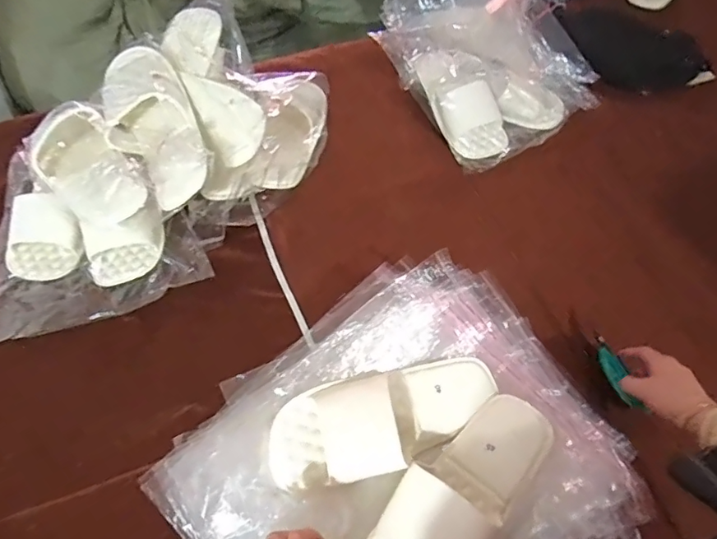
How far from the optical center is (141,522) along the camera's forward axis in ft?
1.793

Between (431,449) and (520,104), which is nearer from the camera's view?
(431,449)

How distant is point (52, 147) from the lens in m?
0.722

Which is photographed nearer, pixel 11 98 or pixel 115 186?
pixel 115 186

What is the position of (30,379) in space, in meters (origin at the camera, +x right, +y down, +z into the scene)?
(-0.389, 0.134, 0.614)

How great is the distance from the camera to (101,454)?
58.6 centimetres

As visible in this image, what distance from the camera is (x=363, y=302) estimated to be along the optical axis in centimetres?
65.5

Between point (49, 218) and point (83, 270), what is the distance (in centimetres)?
8.2

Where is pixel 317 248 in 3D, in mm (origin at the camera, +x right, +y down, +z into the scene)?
(-58, -29, 739)

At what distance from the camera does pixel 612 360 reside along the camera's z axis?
0.593m

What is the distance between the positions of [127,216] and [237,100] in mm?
212

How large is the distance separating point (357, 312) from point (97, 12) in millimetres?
1328

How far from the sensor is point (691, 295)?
665 millimetres

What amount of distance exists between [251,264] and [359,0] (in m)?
1.345

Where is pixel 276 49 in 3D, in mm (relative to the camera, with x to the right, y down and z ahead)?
(-291, -796, 1898)

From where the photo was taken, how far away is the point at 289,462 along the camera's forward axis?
0.524m

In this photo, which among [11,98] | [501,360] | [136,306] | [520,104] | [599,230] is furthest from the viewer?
[11,98]

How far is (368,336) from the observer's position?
592 millimetres

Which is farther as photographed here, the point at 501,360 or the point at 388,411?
the point at 501,360

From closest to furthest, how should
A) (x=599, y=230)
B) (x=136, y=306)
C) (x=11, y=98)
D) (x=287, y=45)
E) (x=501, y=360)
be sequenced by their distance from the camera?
1. (x=501, y=360)
2. (x=136, y=306)
3. (x=599, y=230)
4. (x=11, y=98)
5. (x=287, y=45)

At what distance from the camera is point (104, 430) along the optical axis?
598mm

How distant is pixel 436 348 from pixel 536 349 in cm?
13.9

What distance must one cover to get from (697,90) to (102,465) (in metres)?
1.182
